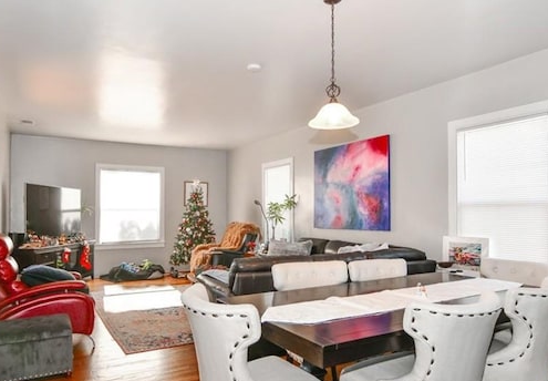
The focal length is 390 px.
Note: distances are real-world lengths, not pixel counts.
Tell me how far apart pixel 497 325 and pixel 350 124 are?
5.07ft

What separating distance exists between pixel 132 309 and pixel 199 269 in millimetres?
1088

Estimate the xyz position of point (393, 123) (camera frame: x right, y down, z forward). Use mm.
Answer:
(1468, -820, 4990)

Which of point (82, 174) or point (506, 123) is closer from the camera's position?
point (506, 123)

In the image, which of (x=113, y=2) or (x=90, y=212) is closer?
(x=113, y=2)

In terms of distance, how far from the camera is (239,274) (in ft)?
10.4

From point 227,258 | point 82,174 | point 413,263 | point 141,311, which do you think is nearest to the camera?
point 413,263

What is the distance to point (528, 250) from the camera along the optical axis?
3657 millimetres

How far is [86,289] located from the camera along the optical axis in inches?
153

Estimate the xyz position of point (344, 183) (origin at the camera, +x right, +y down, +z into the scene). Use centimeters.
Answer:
(98, -9, 558)

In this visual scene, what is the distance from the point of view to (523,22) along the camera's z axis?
10.2ft

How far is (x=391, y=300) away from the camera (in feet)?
7.47

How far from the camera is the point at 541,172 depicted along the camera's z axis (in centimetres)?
361

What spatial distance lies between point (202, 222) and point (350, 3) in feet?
19.0

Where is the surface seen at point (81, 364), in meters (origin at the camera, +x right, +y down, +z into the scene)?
(-1.65, 1.49, 3.20)

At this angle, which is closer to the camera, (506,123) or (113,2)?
(113,2)

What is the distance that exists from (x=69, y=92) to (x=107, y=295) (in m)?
3.10

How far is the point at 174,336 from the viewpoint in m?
3.95

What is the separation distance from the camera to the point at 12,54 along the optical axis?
347cm

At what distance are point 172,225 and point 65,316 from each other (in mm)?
5085

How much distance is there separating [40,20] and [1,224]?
3907 mm

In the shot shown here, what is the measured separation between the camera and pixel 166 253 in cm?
816

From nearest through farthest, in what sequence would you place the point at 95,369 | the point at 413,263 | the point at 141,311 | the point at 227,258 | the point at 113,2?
the point at 113,2
the point at 95,369
the point at 413,263
the point at 141,311
the point at 227,258
